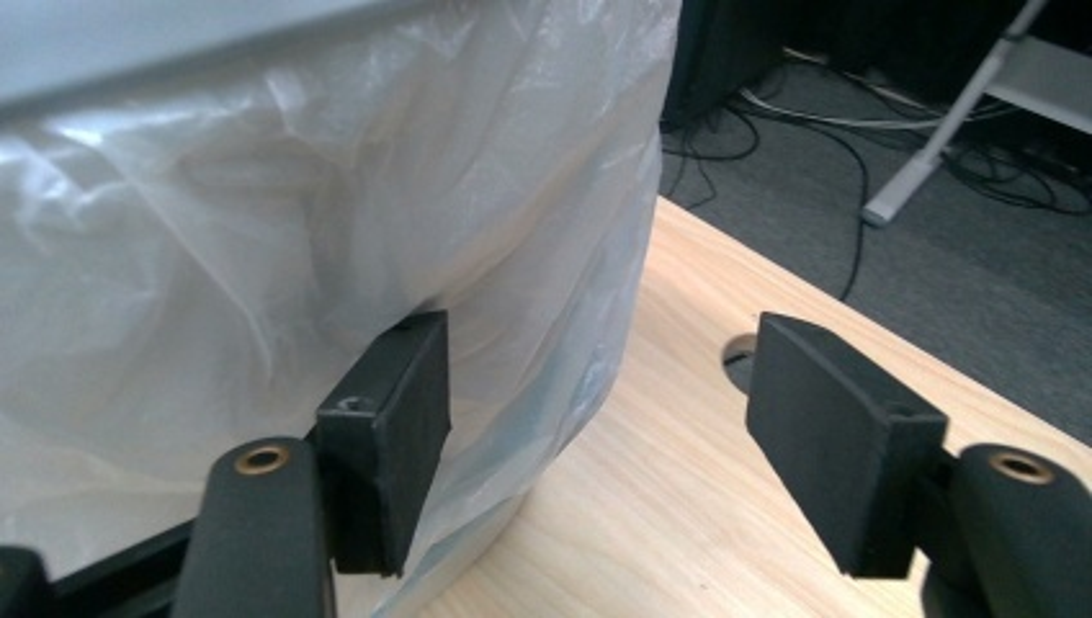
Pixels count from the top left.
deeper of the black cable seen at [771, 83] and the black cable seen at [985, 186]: the black cable seen at [771, 83]
